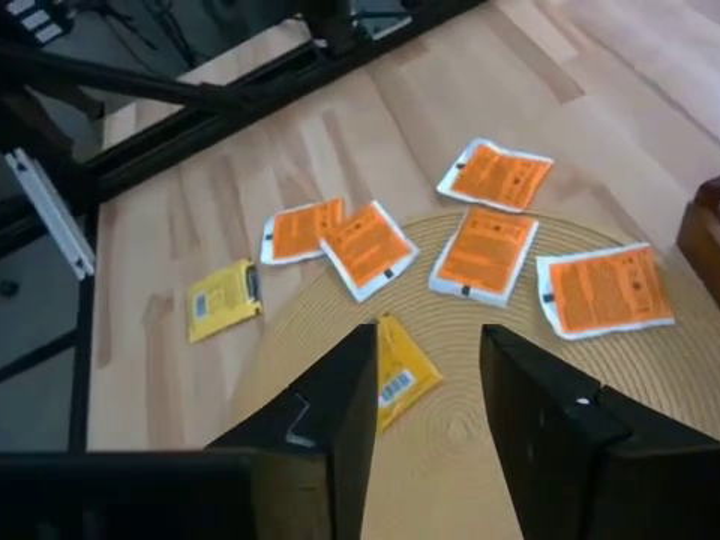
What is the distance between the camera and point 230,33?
238.7 centimetres.
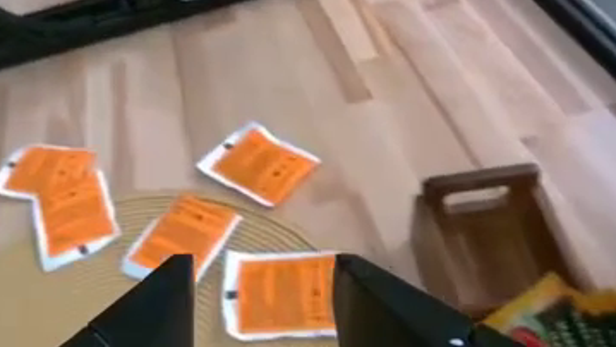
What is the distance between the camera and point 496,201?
38.8 centimetres.
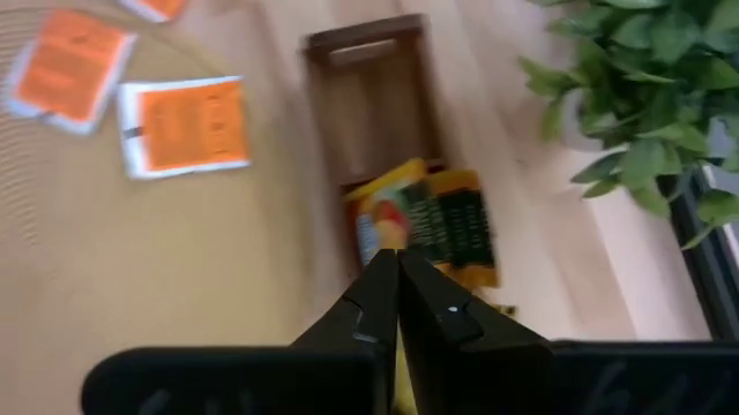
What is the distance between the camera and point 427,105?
24.0 centimetres.
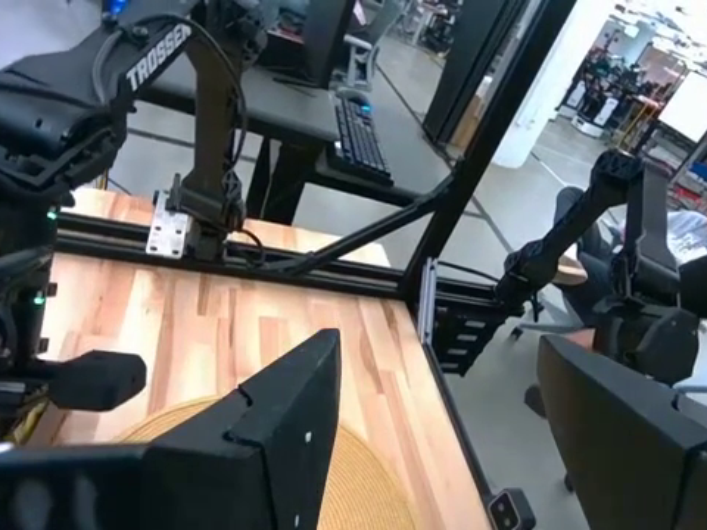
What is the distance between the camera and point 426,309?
83.4 centimetres.
